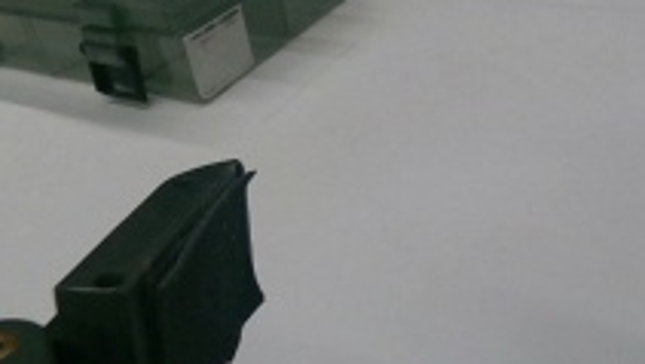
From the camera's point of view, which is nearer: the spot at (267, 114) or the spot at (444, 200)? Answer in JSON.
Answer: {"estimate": "spot at (444, 200)"}
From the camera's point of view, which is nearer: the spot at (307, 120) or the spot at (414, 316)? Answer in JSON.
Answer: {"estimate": "spot at (414, 316)"}
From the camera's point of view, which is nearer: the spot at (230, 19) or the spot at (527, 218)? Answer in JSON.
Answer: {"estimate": "spot at (527, 218)"}
